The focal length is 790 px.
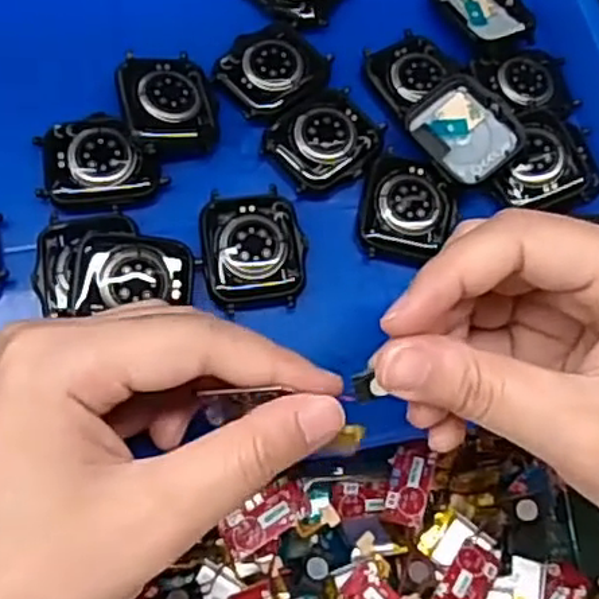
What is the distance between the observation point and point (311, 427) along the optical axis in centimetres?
21.3

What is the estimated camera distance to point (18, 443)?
0.189 m

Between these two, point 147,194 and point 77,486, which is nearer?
point 77,486

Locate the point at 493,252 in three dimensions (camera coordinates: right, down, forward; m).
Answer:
(0.050, -0.013, 0.206)

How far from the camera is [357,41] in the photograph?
1.085 ft

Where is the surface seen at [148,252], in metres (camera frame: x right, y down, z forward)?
(-0.053, -0.017, 0.279)

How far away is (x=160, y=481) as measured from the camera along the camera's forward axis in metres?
0.196

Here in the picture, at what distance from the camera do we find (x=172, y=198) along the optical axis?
0.981ft

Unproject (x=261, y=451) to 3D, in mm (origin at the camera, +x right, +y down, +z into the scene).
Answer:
(-9, 37, 205)

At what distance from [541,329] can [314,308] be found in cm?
9.1

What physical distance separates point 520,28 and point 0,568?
0.293m

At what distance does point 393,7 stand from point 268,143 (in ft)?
0.305

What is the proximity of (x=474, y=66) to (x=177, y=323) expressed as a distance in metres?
0.199

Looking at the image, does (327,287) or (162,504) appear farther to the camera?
(327,287)

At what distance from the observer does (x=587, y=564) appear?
28.8cm

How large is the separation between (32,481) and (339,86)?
0.203 m

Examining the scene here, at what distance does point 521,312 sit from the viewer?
24.3 cm

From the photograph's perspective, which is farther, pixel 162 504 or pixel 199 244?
pixel 199 244

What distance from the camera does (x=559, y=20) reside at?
1.134 ft

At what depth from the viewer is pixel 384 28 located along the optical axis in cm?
33.6

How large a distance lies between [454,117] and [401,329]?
5.60 inches
